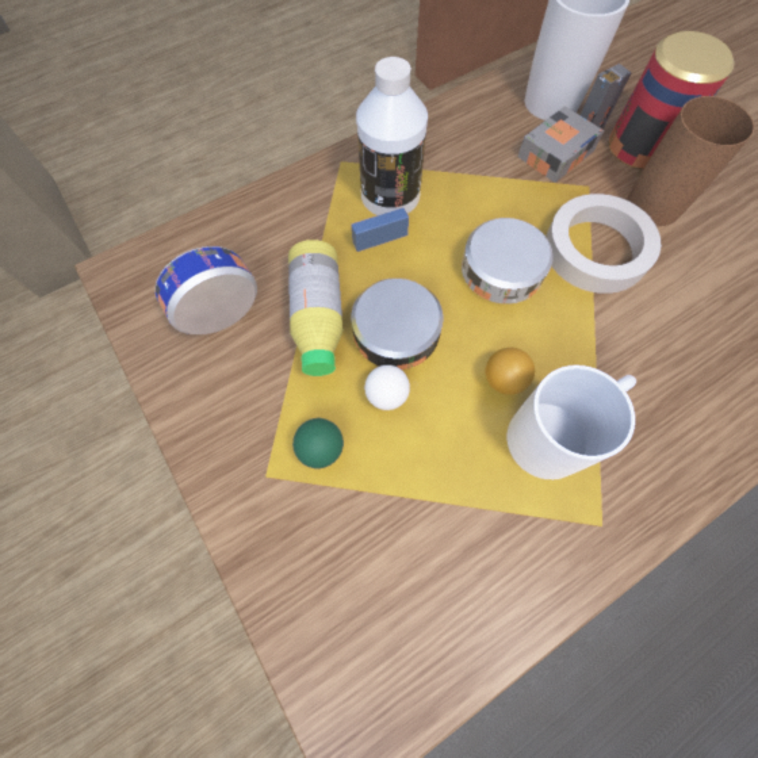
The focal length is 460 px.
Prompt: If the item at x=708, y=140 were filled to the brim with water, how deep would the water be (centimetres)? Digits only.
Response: 10.3

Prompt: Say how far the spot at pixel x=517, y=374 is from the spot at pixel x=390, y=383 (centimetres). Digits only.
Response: 10.9

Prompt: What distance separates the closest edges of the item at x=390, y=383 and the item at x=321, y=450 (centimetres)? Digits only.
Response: 3.7

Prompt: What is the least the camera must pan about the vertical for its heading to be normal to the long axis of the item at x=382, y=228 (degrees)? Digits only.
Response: 22

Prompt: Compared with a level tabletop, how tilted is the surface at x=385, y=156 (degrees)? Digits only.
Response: 90

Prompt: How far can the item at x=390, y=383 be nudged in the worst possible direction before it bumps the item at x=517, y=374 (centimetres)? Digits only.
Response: 7.0

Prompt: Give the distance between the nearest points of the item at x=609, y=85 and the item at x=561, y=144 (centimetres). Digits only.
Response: 0.7

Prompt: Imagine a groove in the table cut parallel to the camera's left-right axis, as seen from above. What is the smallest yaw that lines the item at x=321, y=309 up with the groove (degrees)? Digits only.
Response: 85

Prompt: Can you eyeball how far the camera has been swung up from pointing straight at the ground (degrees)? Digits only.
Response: 22

